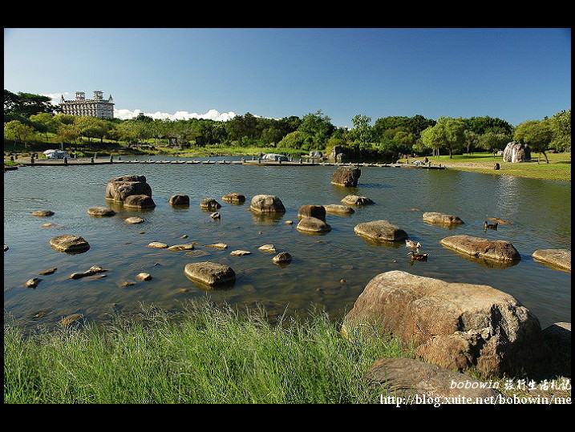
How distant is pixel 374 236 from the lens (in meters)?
19.3

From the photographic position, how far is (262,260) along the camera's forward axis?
15.5 meters

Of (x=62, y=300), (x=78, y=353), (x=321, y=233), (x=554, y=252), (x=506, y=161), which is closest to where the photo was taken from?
(x=78, y=353)

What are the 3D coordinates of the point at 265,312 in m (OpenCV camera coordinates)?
(-0.69, 2.94, 10.62)

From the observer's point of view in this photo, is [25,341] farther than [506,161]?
No

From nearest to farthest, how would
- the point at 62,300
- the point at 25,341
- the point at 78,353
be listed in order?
the point at 78,353
the point at 25,341
the point at 62,300

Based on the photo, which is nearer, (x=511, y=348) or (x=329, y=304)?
(x=511, y=348)

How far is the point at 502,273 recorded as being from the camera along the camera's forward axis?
14414 millimetres

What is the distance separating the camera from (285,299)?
11.8m

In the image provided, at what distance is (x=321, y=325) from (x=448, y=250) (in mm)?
12176

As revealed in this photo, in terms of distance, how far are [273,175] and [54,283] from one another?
4374cm

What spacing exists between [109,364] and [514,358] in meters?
7.25

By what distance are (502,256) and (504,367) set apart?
10.9m

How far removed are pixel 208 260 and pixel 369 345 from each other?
10.1 m

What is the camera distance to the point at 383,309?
847 cm

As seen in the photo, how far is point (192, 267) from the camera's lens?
1355cm

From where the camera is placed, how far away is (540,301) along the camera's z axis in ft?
38.7

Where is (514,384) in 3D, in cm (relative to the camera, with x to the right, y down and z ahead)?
(394, 293, 603)

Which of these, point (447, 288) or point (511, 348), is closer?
point (511, 348)

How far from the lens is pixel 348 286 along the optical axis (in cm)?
1287

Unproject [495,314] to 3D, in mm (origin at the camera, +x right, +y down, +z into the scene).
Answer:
(4109, 1952, 6867)

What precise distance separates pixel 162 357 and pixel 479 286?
6.88 meters

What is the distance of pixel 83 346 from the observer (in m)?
6.56
